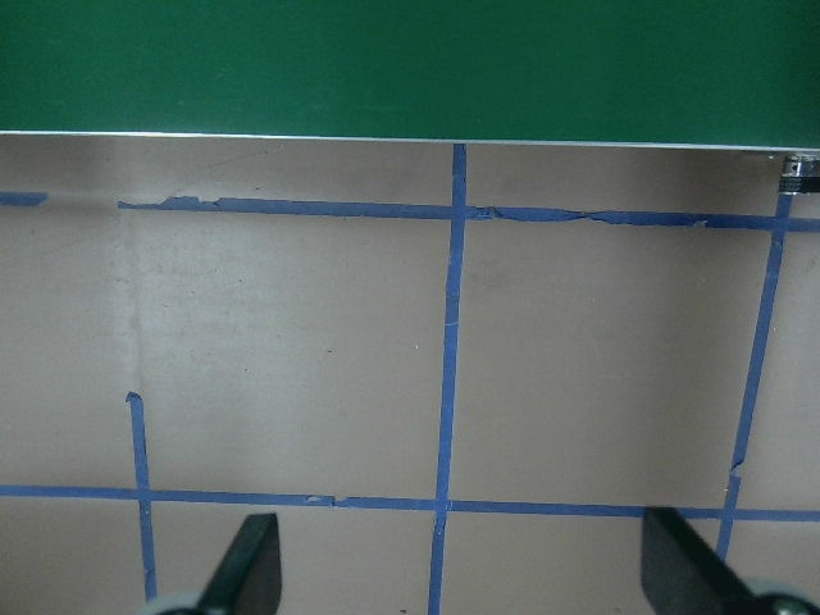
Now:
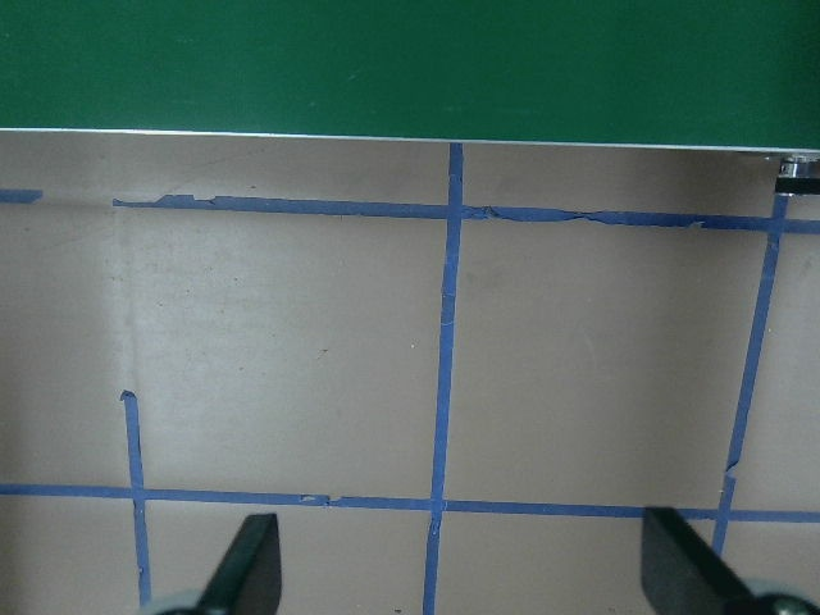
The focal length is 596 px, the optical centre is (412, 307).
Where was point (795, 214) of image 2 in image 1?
[798, 213]
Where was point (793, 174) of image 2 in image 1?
[797, 173]
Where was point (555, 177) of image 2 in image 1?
[558, 177]
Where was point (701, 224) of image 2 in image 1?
[705, 224]
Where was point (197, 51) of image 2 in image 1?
[202, 54]
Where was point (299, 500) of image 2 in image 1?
[304, 500]
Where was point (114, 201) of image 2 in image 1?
[119, 203]
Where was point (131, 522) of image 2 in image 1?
[137, 523]
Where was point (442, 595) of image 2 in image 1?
[447, 595]
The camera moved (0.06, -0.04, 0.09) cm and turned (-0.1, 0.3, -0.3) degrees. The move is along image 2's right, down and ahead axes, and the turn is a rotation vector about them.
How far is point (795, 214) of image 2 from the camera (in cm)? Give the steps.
In image 1: (798, 213)
Lens distortion: small
Corrected for the turn = (798, 213) rotated by (0.1, -0.3, 0.3) degrees = (794, 214)
Shift in x = 794 - 795 = -1 px, too small to triangulate
Depth by eye: about 44.0 cm
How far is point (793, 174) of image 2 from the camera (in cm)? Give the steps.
In image 1: (797, 173)
Lens distortion: small
Corrected for the turn = (797, 173) rotated by (0.1, -0.3, 0.3) degrees = (793, 174)
Shift in x = 793 - 793 = 0 px, too small to triangulate
Depth by eye: about 39.3 cm
